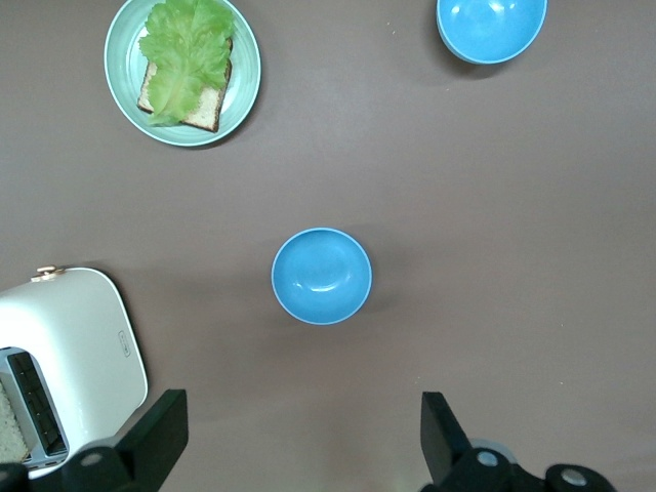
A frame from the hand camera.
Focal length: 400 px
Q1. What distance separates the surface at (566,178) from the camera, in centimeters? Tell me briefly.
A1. Roughly 57.1 centimeters.

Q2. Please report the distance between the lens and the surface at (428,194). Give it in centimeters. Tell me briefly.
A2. Looks like 57.0 centimeters.

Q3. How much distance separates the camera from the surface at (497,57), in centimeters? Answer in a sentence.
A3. The surface at (497,57) sits about 51.9 centimeters away.

